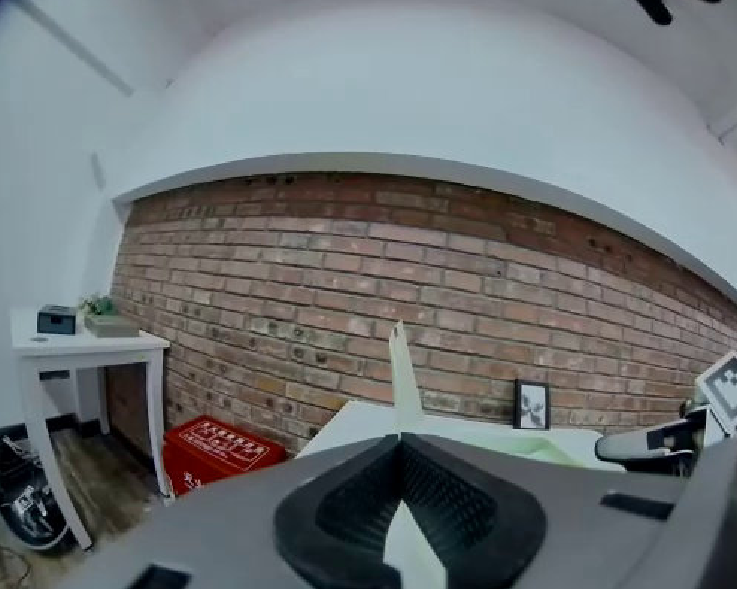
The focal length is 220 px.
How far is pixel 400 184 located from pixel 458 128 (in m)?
0.241

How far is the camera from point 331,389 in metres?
0.624

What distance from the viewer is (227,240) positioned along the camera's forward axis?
2.583ft

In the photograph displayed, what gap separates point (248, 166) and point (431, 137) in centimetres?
60.2

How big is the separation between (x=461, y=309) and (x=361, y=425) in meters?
0.403

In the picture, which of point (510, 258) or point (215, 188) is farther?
point (215, 188)

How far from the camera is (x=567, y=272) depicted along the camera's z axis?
21.52 inches

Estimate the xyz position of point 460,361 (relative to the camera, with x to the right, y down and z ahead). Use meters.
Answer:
(0.253, 0.185, 0.570)

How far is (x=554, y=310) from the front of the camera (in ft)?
1.765

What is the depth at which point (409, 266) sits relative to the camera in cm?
64.2

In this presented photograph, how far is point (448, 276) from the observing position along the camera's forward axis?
24.27 inches

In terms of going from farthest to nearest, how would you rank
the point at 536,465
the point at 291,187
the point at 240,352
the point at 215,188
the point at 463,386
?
the point at 215,188, the point at 291,187, the point at 240,352, the point at 463,386, the point at 536,465

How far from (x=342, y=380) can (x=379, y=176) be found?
654 millimetres

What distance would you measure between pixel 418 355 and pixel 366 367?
5.99 inches

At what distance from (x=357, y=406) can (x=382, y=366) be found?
5.18 inches

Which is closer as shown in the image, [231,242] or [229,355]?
[229,355]

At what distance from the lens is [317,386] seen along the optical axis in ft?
2.078

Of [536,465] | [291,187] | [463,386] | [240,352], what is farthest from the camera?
[291,187]

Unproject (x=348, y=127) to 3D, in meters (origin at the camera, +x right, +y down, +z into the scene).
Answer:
(-0.069, -0.496, 0.599)

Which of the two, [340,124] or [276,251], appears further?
[276,251]

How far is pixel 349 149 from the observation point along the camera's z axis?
58.2 centimetres

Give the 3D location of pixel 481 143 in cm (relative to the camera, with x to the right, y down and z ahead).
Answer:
(29.4, -42.3, 51.7)

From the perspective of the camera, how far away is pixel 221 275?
0.767 metres
